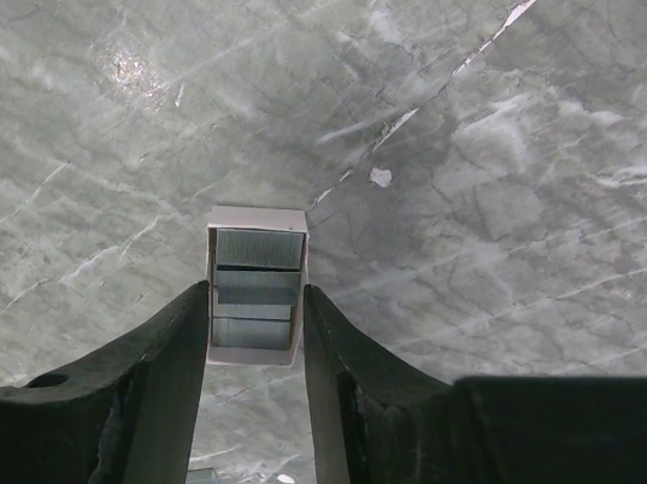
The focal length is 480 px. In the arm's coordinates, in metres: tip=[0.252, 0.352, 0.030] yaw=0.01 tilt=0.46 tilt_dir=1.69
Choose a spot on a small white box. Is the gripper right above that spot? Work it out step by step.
Small white box: pixel (274, 273)
Going straight down, the gripper lands at: (254, 292)
Offset right in the picture ~ 0.006 m
Offset up in the picture ~ 0.007 m
Picture right, in the arm's axes = (cos(yaw), sin(yaw)) = (cos(0.01), sin(0.01)) = (1.000, 0.010)
Picture up, in the arm's axes = (-sin(yaw), cos(yaw)) = (-0.010, 1.000)
Move = offset right * picture right + offset up * picture up = 0.006 * (1.000, 0.010) + 0.007 * (-0.010, 1.000) = (0.006, 0.007) m
Goal = tip + move = (0.252, 0.352) + (0.006, 0.007) = (0.258, 0.359) m
Distance to move = sqrt(0.006**2 + 0.007**2) = 0.009 m
Lined up (within 0.02 m)? 0.009 < 0.02, so yes
